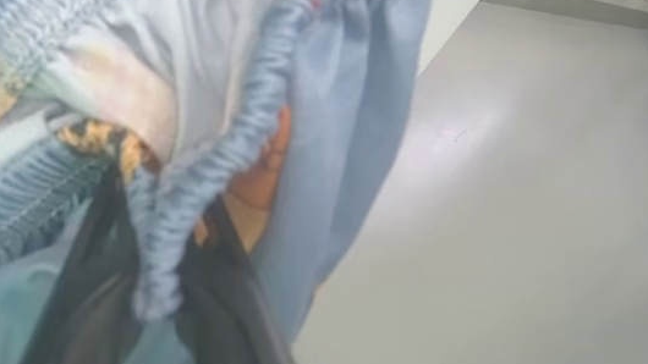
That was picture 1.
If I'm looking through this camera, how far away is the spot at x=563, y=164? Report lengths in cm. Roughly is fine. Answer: 121
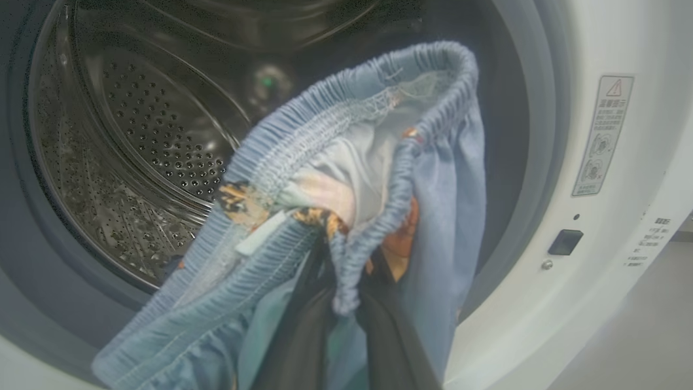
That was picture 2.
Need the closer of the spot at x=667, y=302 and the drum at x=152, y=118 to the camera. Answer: drum at x=152, y=118
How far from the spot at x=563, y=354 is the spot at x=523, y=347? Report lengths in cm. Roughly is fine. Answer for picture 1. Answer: 6
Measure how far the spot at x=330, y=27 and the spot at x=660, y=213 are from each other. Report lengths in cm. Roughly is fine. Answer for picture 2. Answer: 38
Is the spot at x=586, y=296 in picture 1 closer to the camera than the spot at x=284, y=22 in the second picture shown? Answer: No
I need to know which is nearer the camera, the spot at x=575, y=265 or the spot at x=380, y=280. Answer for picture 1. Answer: spot at x=380, y=280
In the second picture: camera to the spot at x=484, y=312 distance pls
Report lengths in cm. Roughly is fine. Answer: 26
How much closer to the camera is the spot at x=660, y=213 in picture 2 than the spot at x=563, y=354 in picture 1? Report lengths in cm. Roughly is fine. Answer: 66
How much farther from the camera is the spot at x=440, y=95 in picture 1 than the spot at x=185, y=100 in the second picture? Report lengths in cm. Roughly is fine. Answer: 72
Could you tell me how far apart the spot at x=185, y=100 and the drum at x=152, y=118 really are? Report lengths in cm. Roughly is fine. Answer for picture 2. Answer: 5
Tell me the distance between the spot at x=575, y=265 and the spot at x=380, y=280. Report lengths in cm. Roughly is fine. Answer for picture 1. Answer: 38
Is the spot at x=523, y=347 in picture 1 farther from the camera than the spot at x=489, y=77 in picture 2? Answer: Yes
